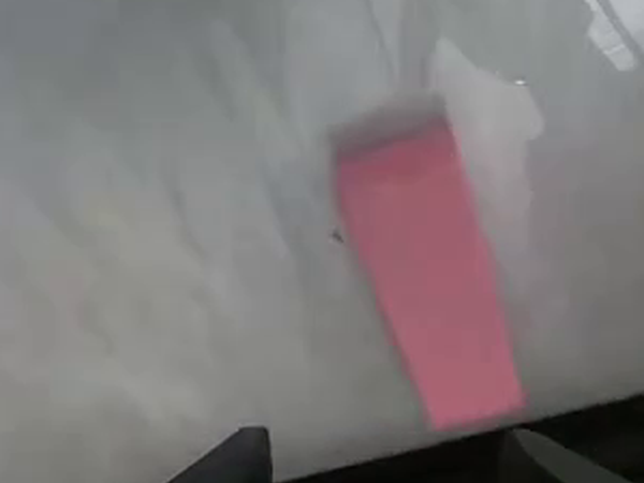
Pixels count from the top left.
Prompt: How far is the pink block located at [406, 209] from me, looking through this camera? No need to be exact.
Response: 16 centimetres.

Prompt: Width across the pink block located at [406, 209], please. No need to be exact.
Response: 3 centimetres.

